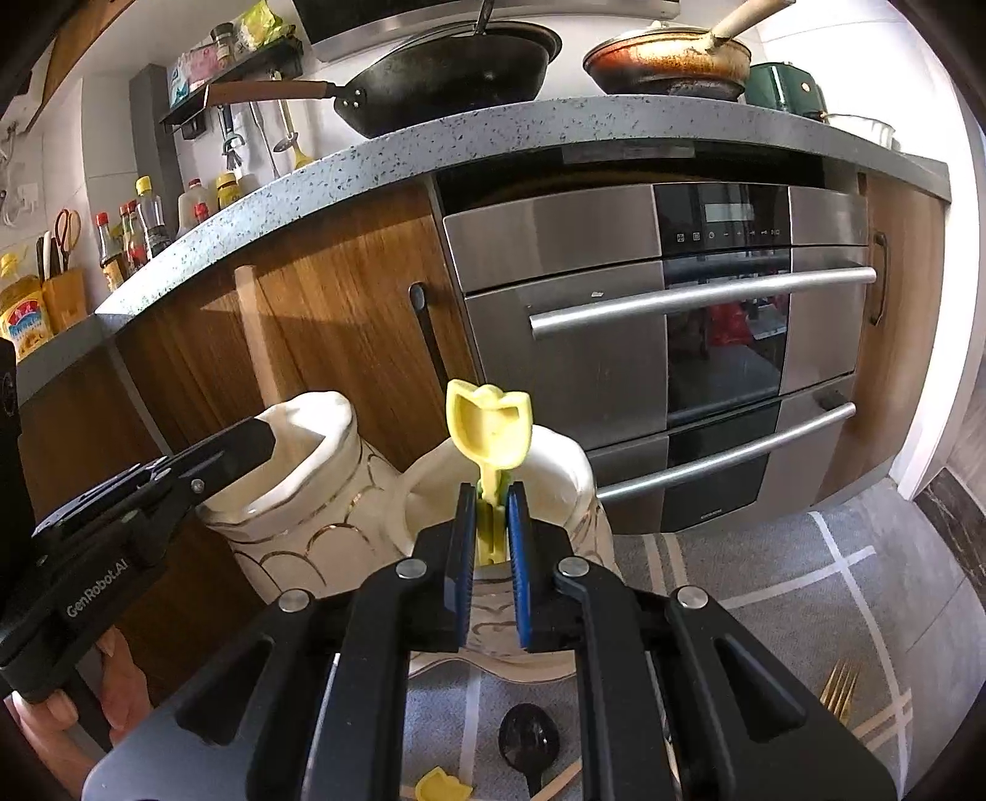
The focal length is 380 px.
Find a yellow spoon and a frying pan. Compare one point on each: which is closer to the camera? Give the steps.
Yellow spoon: pixel (491, 424), depth ≈ 12.6 cm
Frying pan: pixel (395, 90), depth ≈ 36.0 cm
Compare the depths: 12.6 < 36.0
Closer to the camera: yellow spoon
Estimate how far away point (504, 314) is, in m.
0.352
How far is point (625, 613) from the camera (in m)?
0.063
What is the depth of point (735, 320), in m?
0.362
